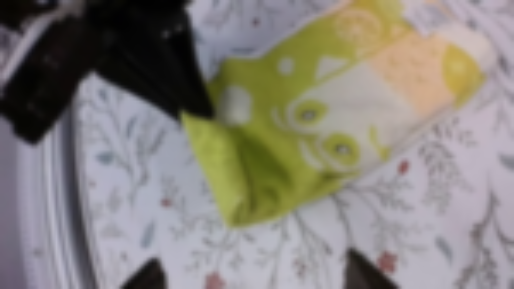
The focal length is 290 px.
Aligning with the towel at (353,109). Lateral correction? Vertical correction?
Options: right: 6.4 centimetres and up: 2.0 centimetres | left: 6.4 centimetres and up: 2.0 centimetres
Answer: right: 6.4 centimetres and up: 2.0 centimetres
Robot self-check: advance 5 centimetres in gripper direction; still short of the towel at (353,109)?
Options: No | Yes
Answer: Yes
